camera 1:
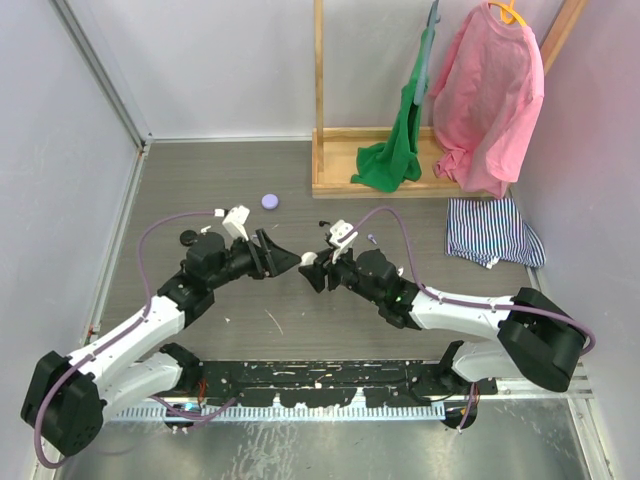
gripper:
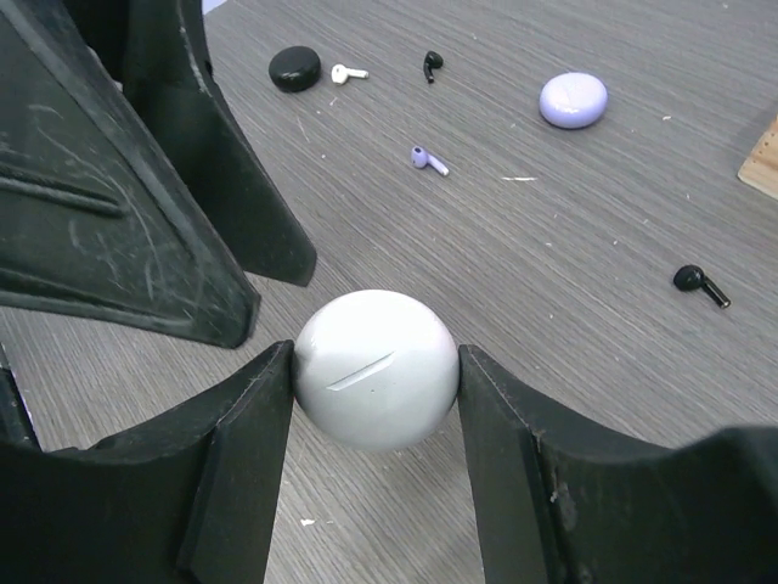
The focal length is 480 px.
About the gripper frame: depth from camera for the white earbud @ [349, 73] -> 43.6 centimeters.
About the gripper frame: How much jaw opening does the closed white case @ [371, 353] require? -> 4.7 centimeters.
